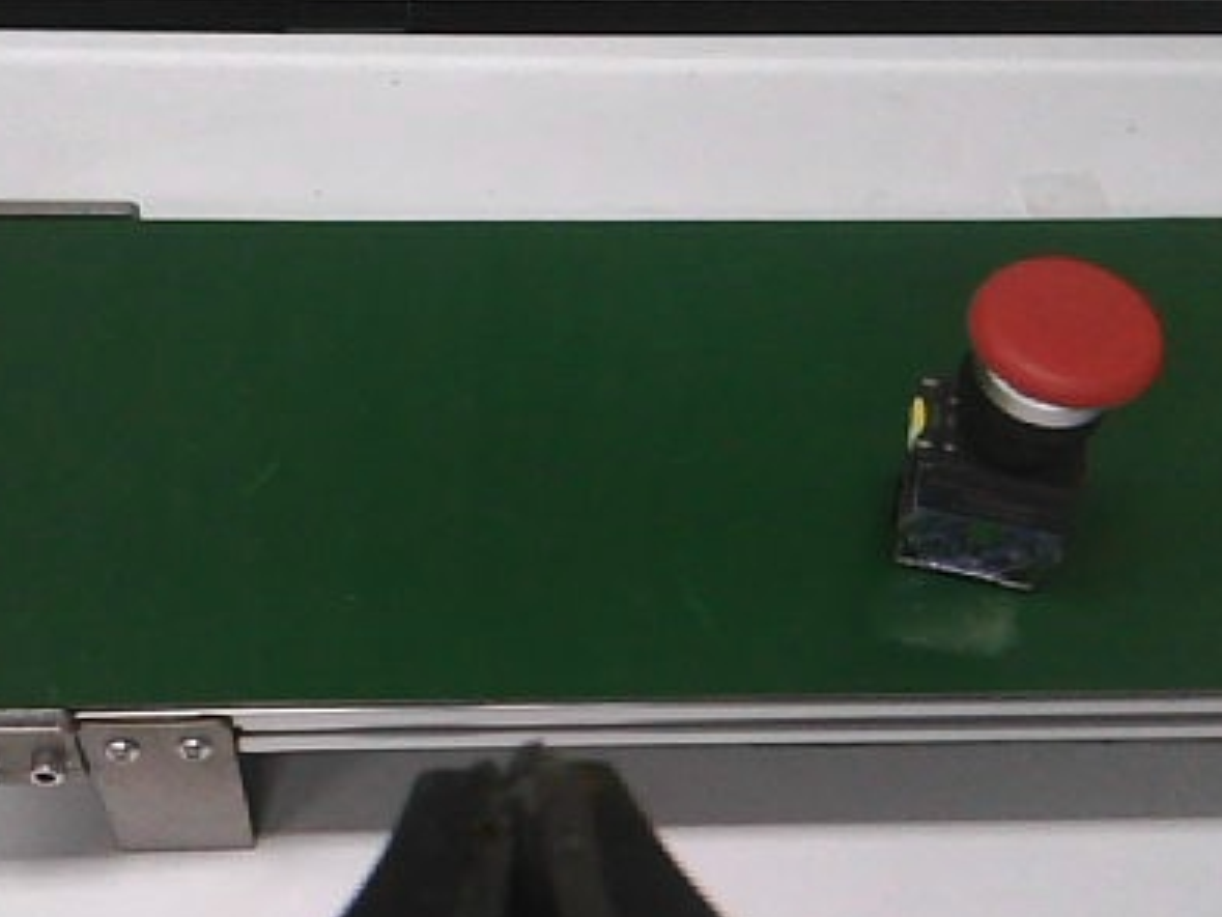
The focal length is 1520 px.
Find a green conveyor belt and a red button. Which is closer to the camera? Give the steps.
Green conveyor belt: at (113, 461), depth ≈ 36.7 cm
Red button: at (1068, 331), depth ≈ 31.6 cm
Depths: 31.6 < 36.7
Closer to the camera: red button
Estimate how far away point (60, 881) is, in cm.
37.7
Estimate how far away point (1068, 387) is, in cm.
31.1
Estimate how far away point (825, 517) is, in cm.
36.5
